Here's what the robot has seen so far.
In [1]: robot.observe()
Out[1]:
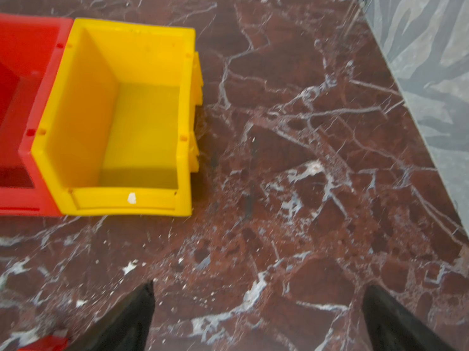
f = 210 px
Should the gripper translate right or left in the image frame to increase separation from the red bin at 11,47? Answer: Right.
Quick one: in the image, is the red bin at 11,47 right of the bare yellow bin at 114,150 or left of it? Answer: Left.
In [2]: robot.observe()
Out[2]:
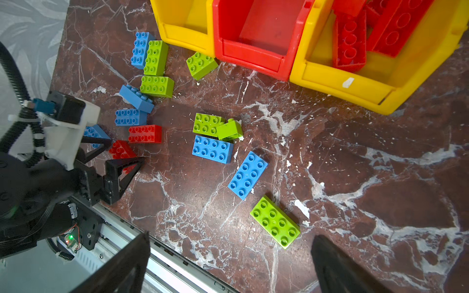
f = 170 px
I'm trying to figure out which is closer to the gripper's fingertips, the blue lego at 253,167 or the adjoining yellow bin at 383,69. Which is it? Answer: The blue lego.
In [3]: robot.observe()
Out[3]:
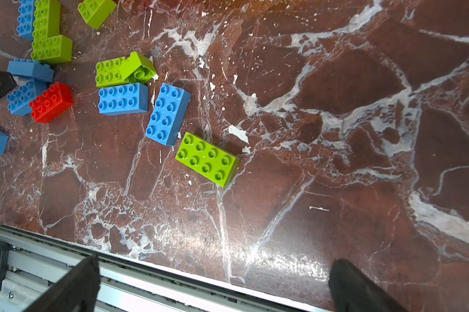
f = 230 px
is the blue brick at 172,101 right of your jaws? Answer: No.
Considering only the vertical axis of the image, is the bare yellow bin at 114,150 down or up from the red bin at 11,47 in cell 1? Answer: Down.
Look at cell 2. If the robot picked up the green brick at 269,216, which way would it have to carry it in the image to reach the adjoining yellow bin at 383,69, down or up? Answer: Up.
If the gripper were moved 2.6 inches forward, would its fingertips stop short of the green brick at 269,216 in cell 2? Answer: Yes.
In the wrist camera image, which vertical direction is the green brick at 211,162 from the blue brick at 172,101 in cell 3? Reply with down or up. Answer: Down.
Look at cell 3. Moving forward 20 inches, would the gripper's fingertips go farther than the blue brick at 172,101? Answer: Yes.
